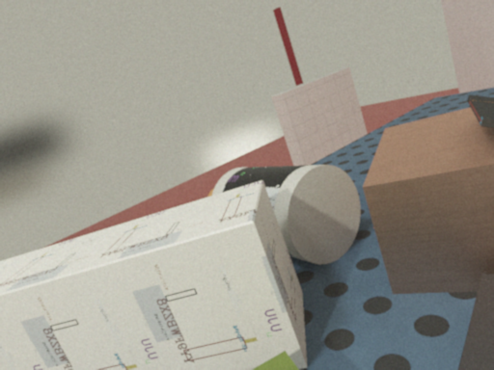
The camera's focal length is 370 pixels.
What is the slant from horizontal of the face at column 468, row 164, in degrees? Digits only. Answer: 2
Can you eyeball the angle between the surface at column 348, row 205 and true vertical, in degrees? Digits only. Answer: 0
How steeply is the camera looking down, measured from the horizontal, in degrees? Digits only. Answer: 14
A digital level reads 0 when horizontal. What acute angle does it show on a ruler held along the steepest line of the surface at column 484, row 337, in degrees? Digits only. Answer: 0
